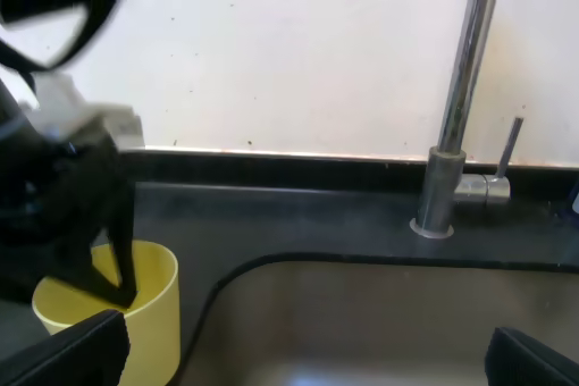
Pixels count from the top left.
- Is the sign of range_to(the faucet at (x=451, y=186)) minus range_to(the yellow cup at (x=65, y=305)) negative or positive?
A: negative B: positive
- B: positive
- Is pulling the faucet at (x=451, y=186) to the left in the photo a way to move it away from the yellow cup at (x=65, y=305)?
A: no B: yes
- A: no
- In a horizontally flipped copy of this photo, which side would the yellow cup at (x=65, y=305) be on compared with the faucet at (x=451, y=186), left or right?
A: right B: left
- A: right
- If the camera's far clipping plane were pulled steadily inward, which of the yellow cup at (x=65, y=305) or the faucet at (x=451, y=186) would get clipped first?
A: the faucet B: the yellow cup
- A: the faucet
